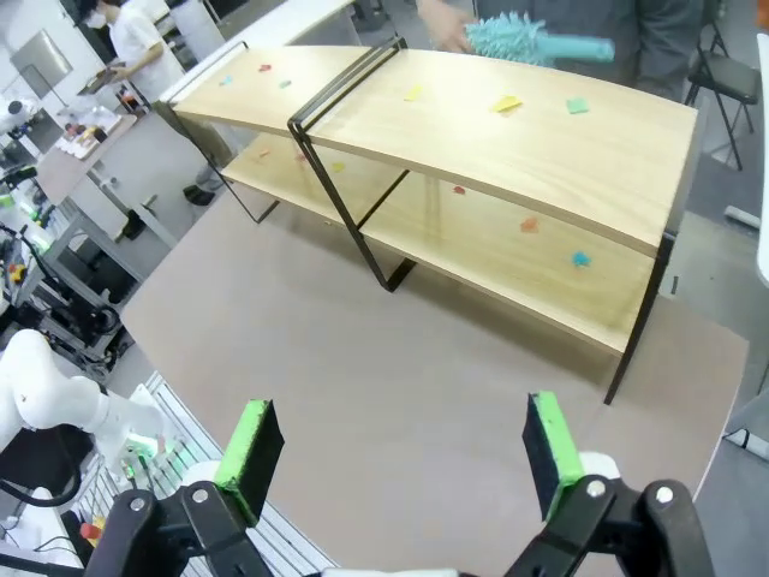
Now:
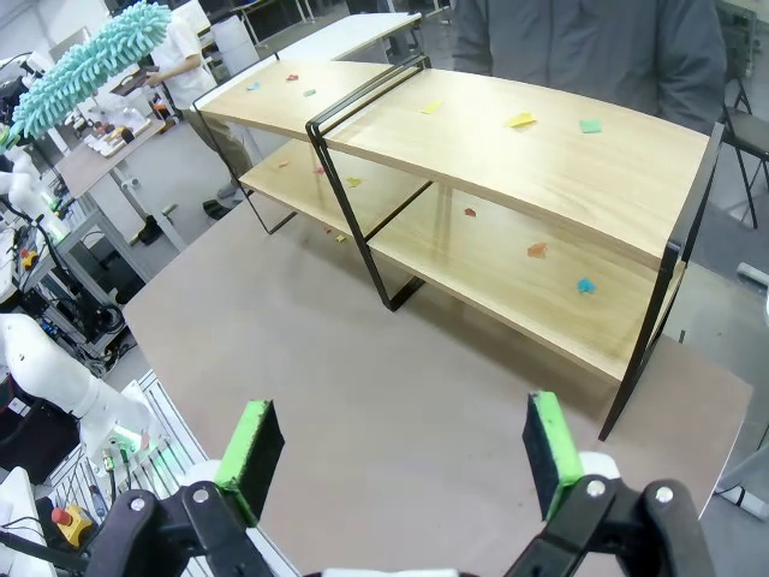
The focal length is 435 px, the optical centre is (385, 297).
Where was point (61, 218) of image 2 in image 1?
[44, 226]
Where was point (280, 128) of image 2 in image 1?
[260, 125]
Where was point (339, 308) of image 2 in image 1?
[336, 293]
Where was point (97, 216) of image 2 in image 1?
[80, 220]
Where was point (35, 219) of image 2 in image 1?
[19, 231]
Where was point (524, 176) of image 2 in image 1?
[515, 165]
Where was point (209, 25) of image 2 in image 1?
[168, 10]
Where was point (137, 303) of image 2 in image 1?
[134, 309]
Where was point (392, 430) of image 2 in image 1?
[402, 411]
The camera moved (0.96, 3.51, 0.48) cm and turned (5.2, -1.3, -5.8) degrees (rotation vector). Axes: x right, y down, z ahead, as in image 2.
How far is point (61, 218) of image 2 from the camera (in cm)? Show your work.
Same point in image 1: (44, 226)
Lens distortion: too large to triangulate
Depth by eye ≈ 195.6 cm
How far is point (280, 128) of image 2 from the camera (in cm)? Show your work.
Same point in image 1: (260, 125)
Lens distortion: too large to triangulate
Depth by eye ≈ 55.1 cm
